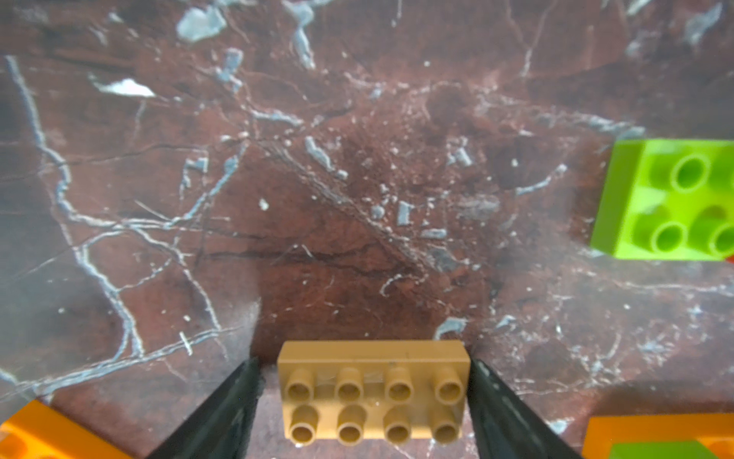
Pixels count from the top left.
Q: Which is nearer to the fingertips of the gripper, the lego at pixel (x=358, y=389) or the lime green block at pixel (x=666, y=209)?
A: the lego
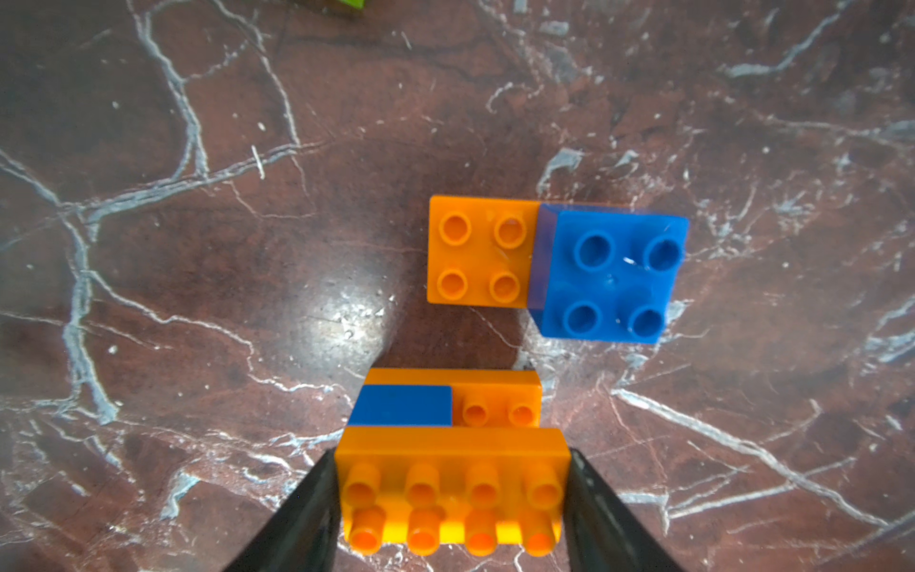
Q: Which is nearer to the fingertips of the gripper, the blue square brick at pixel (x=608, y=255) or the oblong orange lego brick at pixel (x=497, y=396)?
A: the oblong orange lego brick
